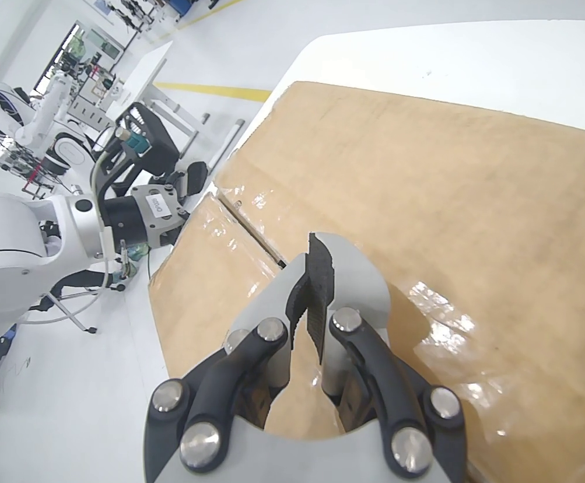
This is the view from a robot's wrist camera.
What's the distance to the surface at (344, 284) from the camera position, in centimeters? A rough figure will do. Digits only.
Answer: 9
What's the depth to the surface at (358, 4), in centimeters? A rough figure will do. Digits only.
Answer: 176
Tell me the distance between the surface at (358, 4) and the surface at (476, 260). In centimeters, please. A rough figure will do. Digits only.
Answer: 228
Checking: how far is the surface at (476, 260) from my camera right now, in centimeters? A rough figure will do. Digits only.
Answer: 9
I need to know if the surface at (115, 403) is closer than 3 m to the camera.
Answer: yes
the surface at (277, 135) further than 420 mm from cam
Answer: no
